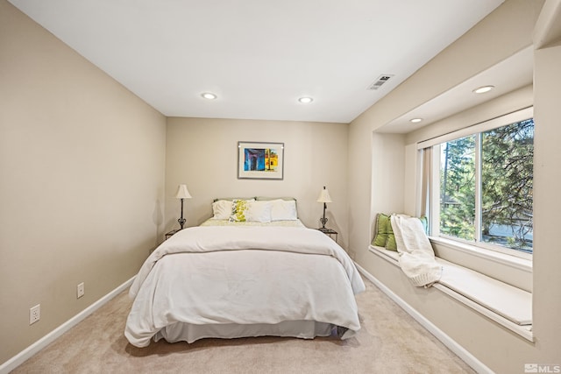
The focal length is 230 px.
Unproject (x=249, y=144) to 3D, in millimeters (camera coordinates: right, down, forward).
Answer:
(-522, -706, 3877)

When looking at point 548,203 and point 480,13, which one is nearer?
point 548,203

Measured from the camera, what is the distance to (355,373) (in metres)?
1.50

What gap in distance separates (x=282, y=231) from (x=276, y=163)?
1.96 metres

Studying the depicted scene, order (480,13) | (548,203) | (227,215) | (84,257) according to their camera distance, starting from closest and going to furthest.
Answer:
1. (548,203)
2. (480,13)
3. (84,257)
4. (227,215)

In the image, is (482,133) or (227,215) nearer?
(482,133)

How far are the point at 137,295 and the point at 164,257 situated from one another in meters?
0.32

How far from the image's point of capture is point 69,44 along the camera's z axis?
1.89 metres

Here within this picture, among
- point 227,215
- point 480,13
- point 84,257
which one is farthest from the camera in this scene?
point 227,215

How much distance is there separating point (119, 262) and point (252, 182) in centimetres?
209

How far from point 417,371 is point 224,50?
9.14 feet

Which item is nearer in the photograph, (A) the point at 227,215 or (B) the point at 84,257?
(B) the point at 84,257

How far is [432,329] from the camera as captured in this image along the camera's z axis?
1928 mm

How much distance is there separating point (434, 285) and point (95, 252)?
10.2 ft

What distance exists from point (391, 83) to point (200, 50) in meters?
1.96

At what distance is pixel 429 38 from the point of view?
1.76m

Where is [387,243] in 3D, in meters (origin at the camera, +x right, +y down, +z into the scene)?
(1.34, 0.71, 2.88)

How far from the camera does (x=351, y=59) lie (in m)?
2.05

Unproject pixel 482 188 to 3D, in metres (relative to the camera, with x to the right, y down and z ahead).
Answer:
(1.95, 0.02, 2.23)

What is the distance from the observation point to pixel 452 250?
7.89ft

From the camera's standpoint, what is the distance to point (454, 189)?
2.60 metres

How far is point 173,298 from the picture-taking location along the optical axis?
167 centimetres

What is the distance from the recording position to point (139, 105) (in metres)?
3.01
